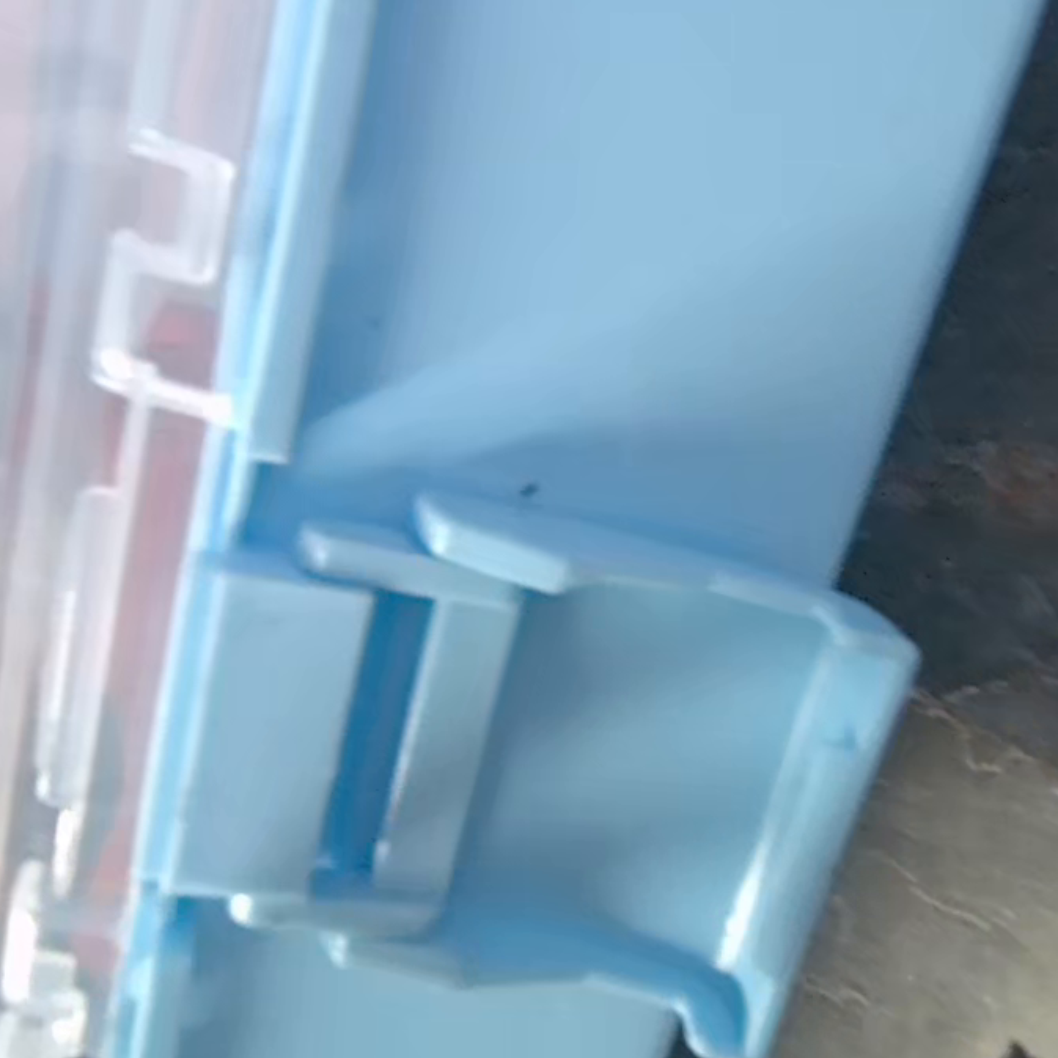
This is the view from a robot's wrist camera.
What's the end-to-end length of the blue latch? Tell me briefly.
Probably 0.064 m.
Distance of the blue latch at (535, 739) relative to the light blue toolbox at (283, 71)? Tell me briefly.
Somewhere around 0.058 m.
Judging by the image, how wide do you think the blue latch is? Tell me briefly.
About 0.042 m across.
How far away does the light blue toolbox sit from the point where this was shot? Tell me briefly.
0.083 m, roughly.
